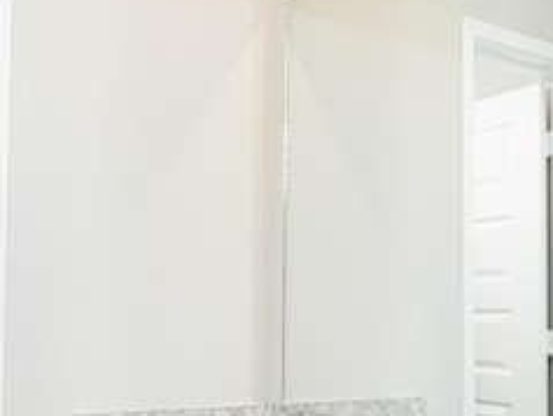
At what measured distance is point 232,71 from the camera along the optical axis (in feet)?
6.13

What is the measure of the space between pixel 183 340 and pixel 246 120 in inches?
24.0

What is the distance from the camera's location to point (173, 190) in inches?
67.0

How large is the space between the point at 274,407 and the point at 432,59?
0.90 meters

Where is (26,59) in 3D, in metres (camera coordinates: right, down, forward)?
(-0.56, -0.34, 1.50)

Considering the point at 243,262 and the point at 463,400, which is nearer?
the point at 463,400

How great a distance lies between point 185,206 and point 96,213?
25cm

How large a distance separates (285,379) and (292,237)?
0.37 m

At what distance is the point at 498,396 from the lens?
54.8 inches

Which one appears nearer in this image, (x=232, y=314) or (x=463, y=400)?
(x=463, y=400)

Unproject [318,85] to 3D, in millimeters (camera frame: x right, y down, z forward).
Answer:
(89, -303, 1872)

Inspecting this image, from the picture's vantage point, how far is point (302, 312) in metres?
1.78

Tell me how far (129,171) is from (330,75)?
0.58 m

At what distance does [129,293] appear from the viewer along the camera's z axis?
62.1 inches

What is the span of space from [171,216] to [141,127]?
229 mm

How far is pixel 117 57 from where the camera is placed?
1.65m

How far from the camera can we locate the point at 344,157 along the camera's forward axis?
181 centimetres

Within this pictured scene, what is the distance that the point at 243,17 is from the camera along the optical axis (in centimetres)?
192

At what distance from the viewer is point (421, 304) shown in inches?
62.8

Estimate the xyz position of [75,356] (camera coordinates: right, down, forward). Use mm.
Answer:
(-457, 338, 1467)
